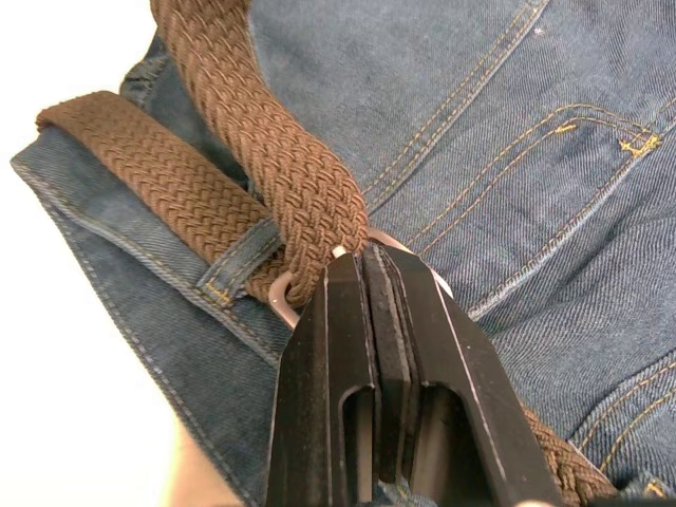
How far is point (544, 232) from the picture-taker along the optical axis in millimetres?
141

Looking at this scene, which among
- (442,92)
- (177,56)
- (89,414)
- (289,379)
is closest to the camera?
(289,379)

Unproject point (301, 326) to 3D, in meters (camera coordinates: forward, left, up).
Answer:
(0.067, 0.006, -0.012)

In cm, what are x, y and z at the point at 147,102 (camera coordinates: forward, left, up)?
(18.0, 8.3, 6.4)

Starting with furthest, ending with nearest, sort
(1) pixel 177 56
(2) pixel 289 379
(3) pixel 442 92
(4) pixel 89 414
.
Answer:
(3) pixel 442 92 > (4) pixel 89 414 > (1) pixel 177 56 > (2) pixel 289 379

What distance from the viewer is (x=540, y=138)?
0.17 m

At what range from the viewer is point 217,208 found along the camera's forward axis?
0.467 ft

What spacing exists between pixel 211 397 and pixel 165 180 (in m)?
0.08

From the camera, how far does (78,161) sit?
0.546 feet

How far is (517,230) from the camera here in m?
0.14

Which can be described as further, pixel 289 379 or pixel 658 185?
pixel 658 185

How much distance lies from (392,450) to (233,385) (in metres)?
0.09

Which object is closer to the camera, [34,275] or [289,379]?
[289,379]

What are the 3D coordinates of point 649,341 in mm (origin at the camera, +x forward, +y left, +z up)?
(124, -94, -27)

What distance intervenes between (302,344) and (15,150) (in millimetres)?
209

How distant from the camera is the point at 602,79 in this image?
18.9 cm

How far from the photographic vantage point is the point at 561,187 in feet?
0.50

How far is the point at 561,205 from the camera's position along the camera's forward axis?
14.8 centimetres

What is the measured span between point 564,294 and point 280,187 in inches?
3.79

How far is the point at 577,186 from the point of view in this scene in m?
0.15

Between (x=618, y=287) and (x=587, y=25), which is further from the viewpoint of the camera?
(x=587, y=25)

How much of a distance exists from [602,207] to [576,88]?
0.227 ft

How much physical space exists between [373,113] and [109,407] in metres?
0.16
